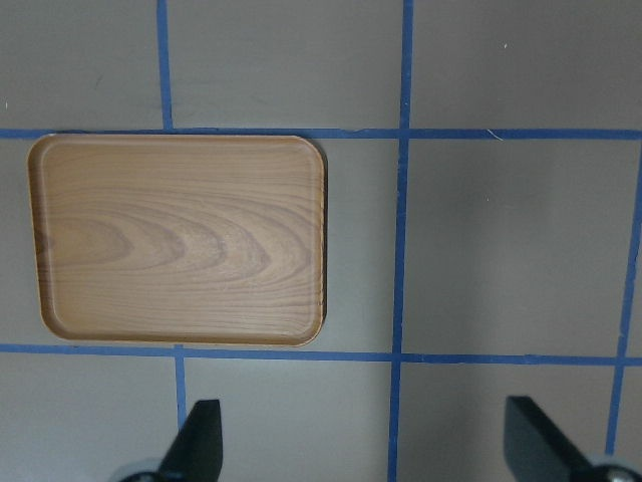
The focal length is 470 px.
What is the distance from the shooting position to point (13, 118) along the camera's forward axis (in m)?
0.483

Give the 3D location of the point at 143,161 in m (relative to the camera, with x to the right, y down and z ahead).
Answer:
(-0.191, -0.083, 0.485)

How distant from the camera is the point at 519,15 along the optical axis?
17.65 inches

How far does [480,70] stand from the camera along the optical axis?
1.507 ft

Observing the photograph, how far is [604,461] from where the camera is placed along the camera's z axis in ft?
1.719

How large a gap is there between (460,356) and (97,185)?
42.8 centimetres

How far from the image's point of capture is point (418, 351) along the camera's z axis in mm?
511

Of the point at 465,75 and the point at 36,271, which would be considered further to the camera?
the point at 36,271

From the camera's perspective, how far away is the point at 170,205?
491 mm

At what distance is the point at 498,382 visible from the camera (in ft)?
1.685

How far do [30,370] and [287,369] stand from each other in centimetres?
29.2

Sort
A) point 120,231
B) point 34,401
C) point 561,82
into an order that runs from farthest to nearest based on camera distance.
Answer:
1. point 34,401
2. point 120,231
3. point 561,82

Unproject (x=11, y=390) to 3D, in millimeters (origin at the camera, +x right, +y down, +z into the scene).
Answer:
(-362, 170, 534)

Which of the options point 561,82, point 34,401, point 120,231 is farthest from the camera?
point 34,401

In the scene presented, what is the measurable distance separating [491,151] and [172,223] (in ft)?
1.105

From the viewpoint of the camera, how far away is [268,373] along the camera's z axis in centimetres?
52.0

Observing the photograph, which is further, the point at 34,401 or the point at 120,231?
the point at 34,401

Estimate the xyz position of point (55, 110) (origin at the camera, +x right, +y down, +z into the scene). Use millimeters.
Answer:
(-280, -134, 481)

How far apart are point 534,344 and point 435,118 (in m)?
0.263

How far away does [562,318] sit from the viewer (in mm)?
499

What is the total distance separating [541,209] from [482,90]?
0.135m

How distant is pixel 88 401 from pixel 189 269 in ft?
0.650

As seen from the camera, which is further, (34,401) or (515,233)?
(34,401)
